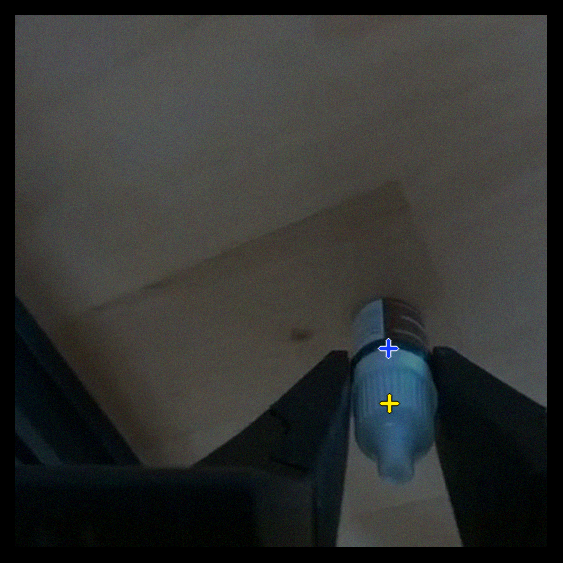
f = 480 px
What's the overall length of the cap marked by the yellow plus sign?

0.025 m.

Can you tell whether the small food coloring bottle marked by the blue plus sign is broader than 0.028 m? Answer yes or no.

no

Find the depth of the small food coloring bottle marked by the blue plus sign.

Close to 0.096 m.

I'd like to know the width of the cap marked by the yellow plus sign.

I'd say 0.014 m.

